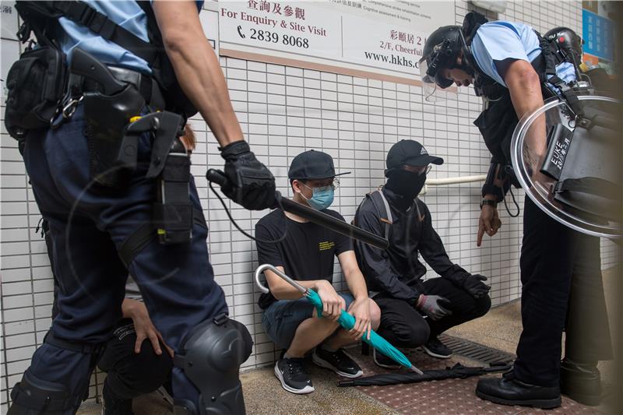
Is the police trousers at x=100, y=262 nearer the camera than the police boot at x=517, y=392, or is it the reverse?
the police trousers
Identify the larger of the police boot at x=517, y=392 and the utility pouch at x=174, y=198.
the police boot
Between the utility pouch at x=174, y=198 and the black umbrella at x=427, y=374, which is further from where the shot was taken?
the black umbrella
Before I go further, how long is the teal folded umbrella at x=341, y=320?
2.6 feet
